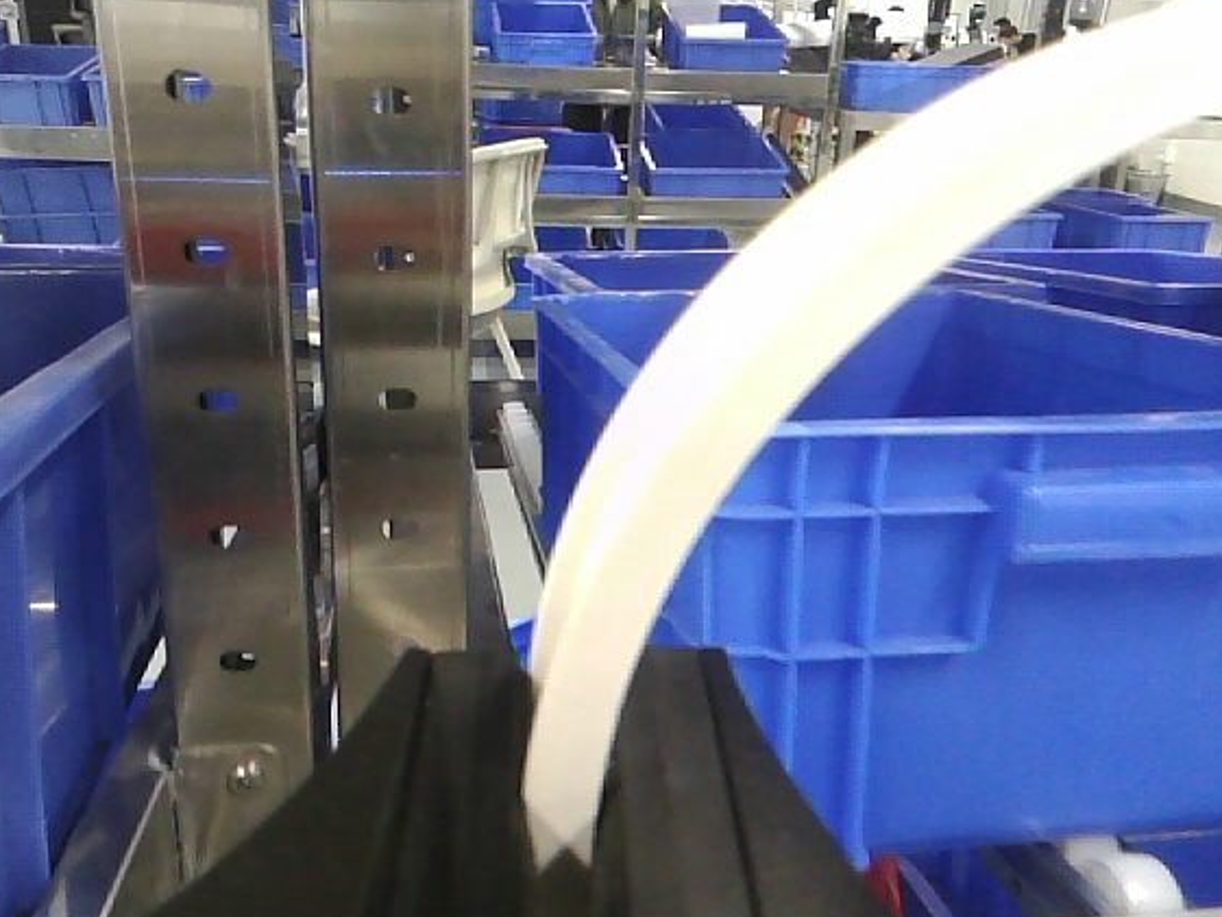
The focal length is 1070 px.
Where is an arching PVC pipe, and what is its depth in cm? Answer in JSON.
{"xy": [743, 340], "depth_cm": 8.5}
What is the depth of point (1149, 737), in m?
0.384
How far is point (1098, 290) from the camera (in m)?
0.886
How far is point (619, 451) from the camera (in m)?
0.095
